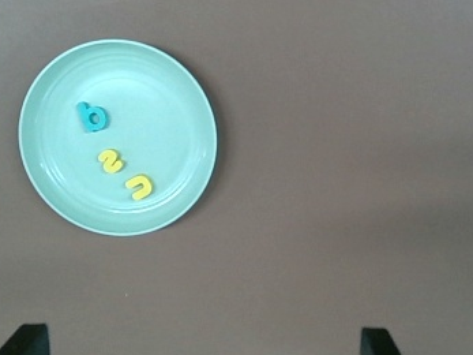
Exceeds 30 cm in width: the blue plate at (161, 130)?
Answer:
no
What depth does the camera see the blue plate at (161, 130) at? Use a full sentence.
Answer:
As far as I can tell, the blue plate at (161, 130) is 54.3 cm from the camera.
